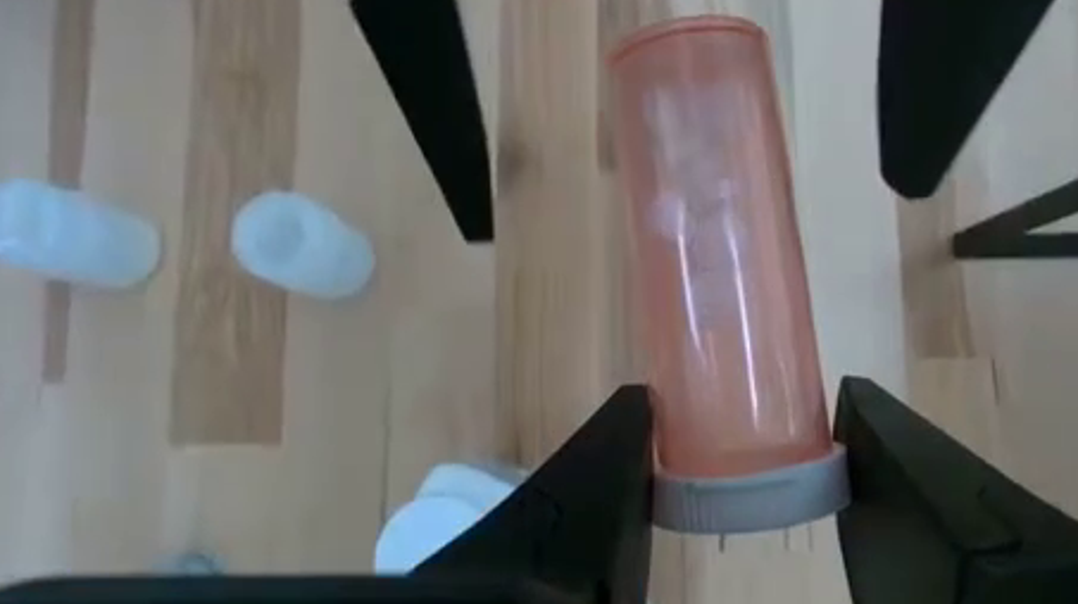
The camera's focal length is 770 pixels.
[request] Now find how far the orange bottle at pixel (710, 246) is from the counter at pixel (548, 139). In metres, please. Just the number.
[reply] 0.258
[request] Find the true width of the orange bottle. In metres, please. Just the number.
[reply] 0.021
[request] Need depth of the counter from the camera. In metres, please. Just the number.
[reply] 0.340
